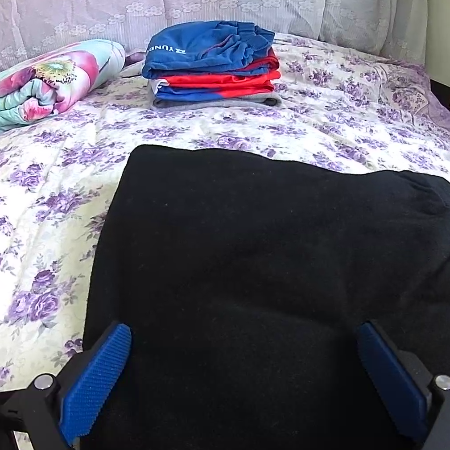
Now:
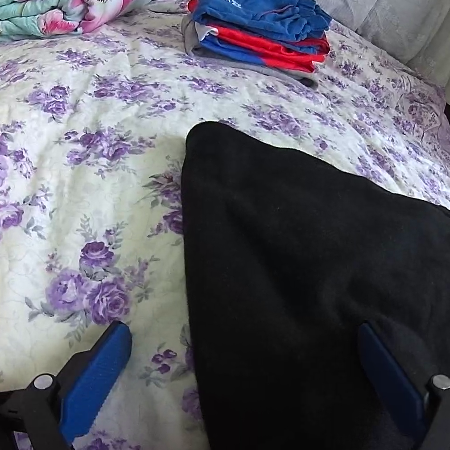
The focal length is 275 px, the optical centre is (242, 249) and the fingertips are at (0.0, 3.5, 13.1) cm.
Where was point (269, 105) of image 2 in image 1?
[219, 133]
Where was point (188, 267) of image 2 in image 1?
[105, 278]
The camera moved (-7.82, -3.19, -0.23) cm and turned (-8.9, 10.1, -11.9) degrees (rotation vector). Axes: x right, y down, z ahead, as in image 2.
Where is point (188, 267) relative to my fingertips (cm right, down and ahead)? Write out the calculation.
Match in image 1: (105, 278)
Lens distortion: too large to triangulate
Estimated depth ≈ 11.9 cm
Right of the camera = (x − centre x) × depth / focal length = (188 − 242) × 11.9 / 275 = -2.3 cm
Down from the camera = (y − centre y) × depth / focal length = (267 − 249) × 11.9 / 275 = 0.8 cm
Offset = (right, down, depth) − fingertips = (-2.3, 0.8, 11.9) − (0.0, 3.5, 13.1) = (-2.3, -2.7, -1.2) cm
Between the fingers? no
